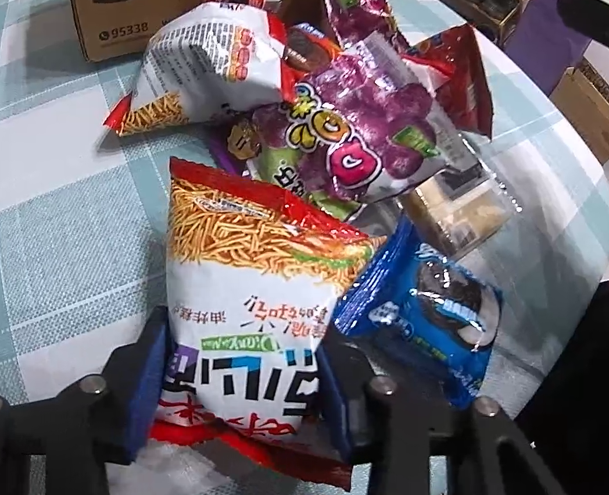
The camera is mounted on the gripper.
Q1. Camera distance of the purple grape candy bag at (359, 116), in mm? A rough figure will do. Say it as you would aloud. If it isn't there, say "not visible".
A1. One hundred sixty-five millimetres

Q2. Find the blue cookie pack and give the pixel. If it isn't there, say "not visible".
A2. (429, 320)

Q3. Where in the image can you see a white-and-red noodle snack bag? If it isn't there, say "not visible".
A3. (249, 291)

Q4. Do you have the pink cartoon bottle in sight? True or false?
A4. False

